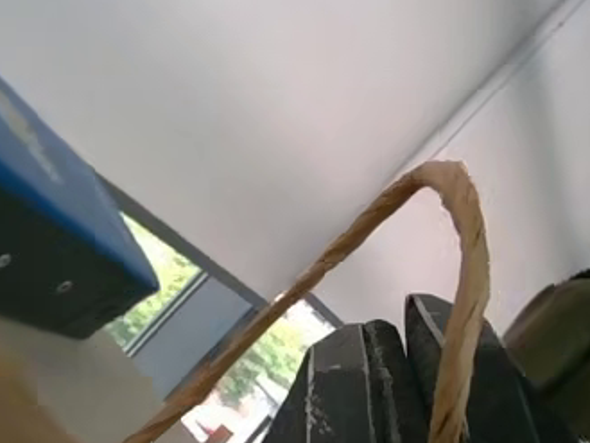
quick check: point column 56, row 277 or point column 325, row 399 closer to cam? point column 325, row 399
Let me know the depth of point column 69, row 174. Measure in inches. 24.5 inches
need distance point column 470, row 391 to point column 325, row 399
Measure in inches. 0.5 inches
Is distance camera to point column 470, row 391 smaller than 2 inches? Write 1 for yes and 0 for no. 0
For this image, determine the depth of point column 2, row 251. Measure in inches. 20.3 inches
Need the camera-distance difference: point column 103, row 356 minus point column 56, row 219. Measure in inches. 9.1 inches
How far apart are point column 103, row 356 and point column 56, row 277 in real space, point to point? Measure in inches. 7.7 inches
